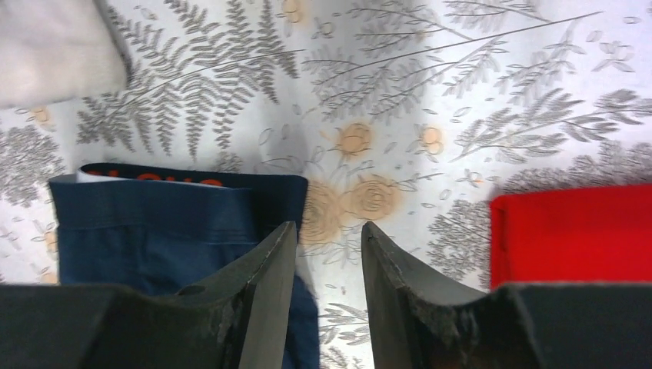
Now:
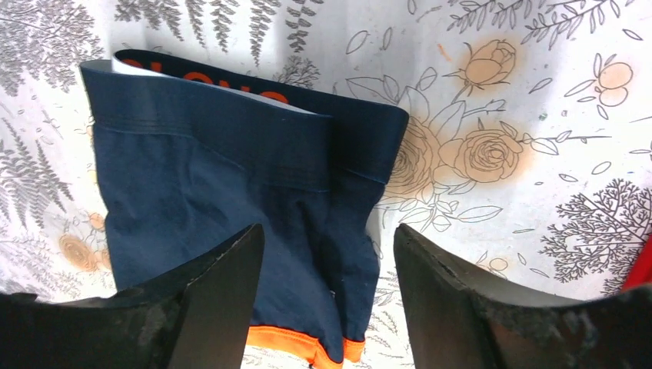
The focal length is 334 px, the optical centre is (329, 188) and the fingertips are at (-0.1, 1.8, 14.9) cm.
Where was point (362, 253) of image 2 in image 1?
[299, 295]
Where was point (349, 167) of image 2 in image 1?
[270, 223]
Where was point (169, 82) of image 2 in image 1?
[125, 183]
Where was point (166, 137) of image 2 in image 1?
[123, 227]
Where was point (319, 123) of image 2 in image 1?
[242, 194]
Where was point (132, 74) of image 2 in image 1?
[94, 182]
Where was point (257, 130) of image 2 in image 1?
[199, 208]
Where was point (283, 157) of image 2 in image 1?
[220, 222]
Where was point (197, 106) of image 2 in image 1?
[149, 198]
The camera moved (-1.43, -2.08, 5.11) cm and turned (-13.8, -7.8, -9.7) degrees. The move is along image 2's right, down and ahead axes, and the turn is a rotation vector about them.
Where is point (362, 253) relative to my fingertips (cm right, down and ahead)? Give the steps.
In image 1: (299, 295)
Lens distortion: small
With the camera's turn undone = (299, 295) rotated by (13.8, 7.8, 9.7) degrees = (335, 209)
Disparity in y = 209 - 253 = -44 px
Pixels from centre = 209 - 188 = 21 px
Depth = (focal length × move down - pixels from centre × move ahead) / disparity = (334 × (-2.08) - 21 × 5.11) / (-44) = (-694.72 - 107.31) / (-44) = -802.03 / (-44) = 18.2 cm
Right of the camera = (x - centre x) × depth / focal length = (362 - 329) × 18.2 / 334 = 1.8 cm
Down from the camera = (y - centre y) × depth / focal length = (253 - 188) × 18.2 / 334 = 3.5 cm
From the fingertips = (right, down, depth) - fingertips = (1.8, 3.5, 18.2) - (-0.1, 1.8, 14.9) = (1.9, 1.7, 3.3) cm
Would closing now pinch that exact spot? no
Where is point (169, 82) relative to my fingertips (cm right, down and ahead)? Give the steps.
In image 1: (125, 183)
Lens distortion: small, but the shift is too small to rely on once the turn is undone
Depth by eye ≈ 15.5 cm
Right of the camera = (x - centre x) × depth / focal length = (169 - 329) × 15.5 / 334 = -7.4 cm
Down from the camera = (y - centre y) × depth / focal length = (82 - 188) × 15.5 / 334 = -4.9 cm
From the fingertips = (right, down, depth) - fingertips = (-7.4, -4.9, 15.5) - (-0.1, 1.8, 14.9) = (-7.3, -6.7, 0.6) cm
Would closing now pinch that exact spot? no
